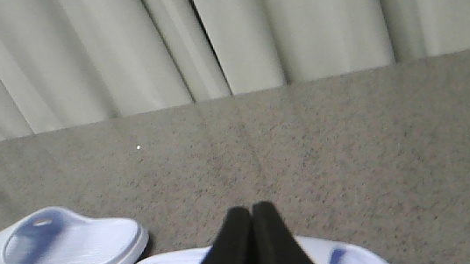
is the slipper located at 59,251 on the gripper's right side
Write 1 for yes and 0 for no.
0
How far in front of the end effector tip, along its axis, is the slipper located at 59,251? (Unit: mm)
approximately 288 mm
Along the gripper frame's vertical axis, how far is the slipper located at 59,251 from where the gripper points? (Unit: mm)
223 mm down
